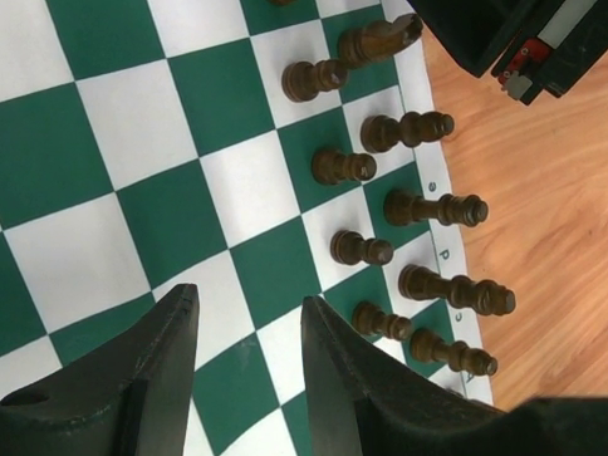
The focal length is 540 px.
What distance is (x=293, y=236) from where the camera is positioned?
0.755ft

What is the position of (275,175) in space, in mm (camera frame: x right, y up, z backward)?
(-12, 21, -222)

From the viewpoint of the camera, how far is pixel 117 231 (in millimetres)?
182

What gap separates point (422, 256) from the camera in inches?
11.04

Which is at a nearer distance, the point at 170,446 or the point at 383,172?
the point at 170,446

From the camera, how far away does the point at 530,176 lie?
13.21 inches

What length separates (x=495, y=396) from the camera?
330 mm

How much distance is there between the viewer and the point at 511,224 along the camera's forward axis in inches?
12.87

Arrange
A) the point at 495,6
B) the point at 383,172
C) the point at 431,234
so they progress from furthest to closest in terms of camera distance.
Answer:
the point at 431,234
the point at 383,172
the point at 495,6

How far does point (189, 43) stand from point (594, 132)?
29.6cm

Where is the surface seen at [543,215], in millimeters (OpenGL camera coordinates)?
(146, 8, -347)

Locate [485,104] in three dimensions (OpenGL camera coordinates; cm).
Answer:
(9.7, 6.7, -30.5)

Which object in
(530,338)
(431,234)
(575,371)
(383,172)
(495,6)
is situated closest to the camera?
(495,6)

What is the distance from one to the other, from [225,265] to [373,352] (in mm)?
119

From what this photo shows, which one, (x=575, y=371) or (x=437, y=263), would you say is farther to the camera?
(x=575, y=371)

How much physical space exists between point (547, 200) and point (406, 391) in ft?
0.99

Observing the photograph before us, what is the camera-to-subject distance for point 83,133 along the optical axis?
0.17m

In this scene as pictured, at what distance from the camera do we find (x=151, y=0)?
0.18 metres

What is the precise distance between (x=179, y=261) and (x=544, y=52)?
13.8cm

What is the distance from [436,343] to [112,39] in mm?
202

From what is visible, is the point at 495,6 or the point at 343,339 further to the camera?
the point at 495,6

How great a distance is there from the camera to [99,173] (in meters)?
0.18

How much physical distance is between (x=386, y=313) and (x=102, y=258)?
14.3 cm
